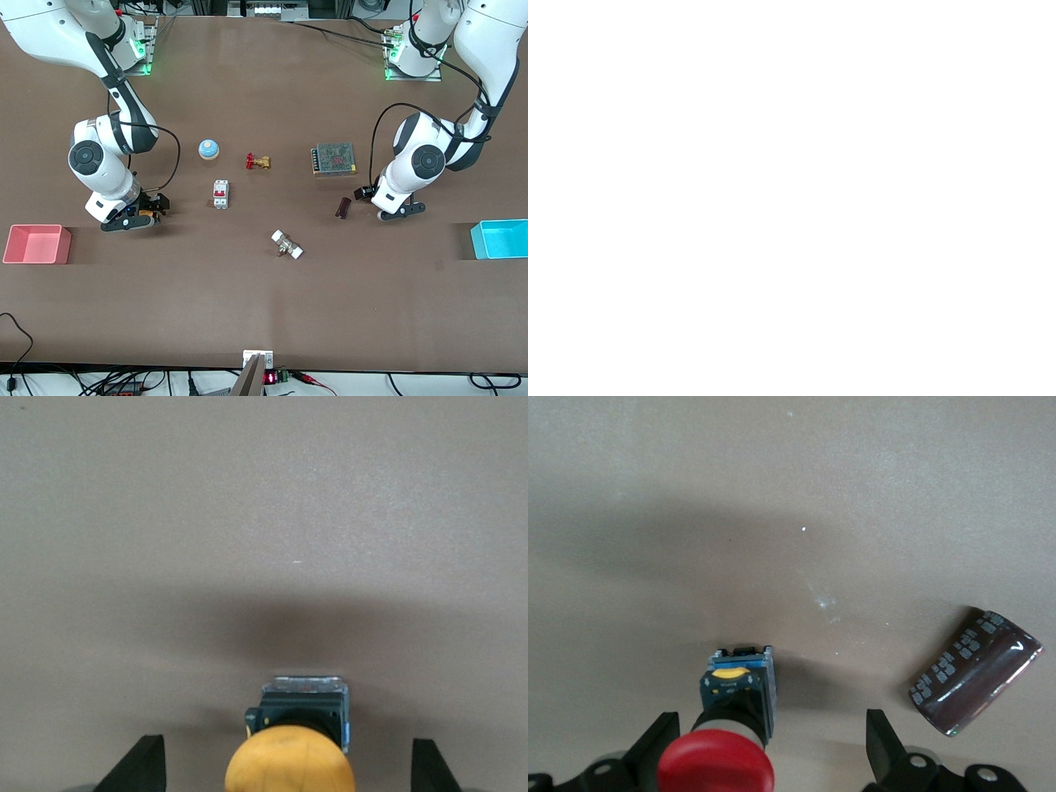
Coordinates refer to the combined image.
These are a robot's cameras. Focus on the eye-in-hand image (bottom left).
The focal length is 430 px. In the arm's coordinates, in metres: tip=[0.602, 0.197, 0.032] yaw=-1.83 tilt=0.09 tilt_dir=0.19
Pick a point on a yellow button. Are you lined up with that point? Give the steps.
Yellow button: pixel (291, 789)
Going straight down, the gripper lands at: (292, 749)
Error right in the picture: about 0.004 m
Error up in the picture: about 0.004 m
Picture right, in the arm's axes = (cos(yaw), sin(yaw)) = (cos(-1.83), sin(-1.83)) = (-0.256, -0.967)
Picture up, in the arm's axes = (-sin(yaw), cos(yaw)) = (0.967, -0.256)
Move = error right * picture right + error up * picture up = 0.004 * (-0.256, -0.967) + 0.004 * (0.967, -0.256) = (0.003, -0.005) m
New position = tip + move = (0.602, 0.197) + (0.003, -0.005) = (0.605, 0.192) m
Length of the move = sqrt(0.003^2 + (-0.005)^2) = 0.006 m
Lined up (within 0.02 m)? 0.006 < 0.02, so yes
